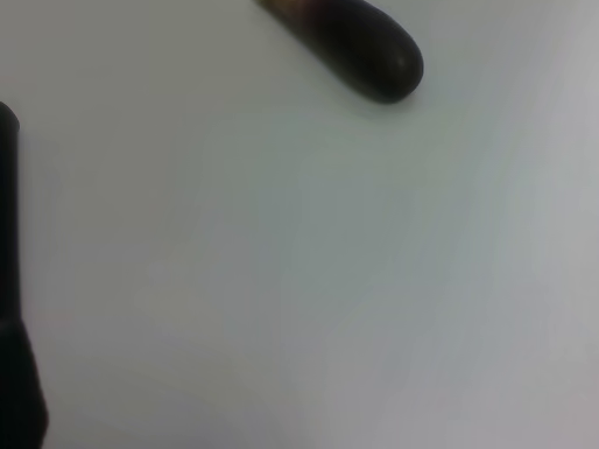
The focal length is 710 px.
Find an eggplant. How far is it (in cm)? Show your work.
Location: (340, 34)
Edges: (315, 56), (364, 0)
Apparent size = √((364 - 315)² + (56 - 0)²) = 74 px
Actual size ≈ 5.1 cm
Distance = focal length · actual size / apparent size = 710 · 5.1 / 74 = 48.9 cm
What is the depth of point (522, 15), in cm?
50.2
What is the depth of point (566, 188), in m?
0.42
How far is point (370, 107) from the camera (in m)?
0.46
